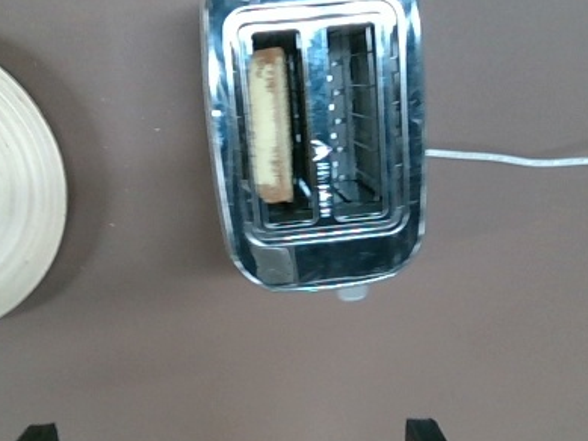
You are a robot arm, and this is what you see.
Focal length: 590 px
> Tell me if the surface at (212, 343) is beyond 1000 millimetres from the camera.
no
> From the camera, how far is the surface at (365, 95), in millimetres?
440 millimetres
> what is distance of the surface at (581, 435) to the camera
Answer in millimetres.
711 millimetres
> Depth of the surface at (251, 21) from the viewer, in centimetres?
39.5 centimetres
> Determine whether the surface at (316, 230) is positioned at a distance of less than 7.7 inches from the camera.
no
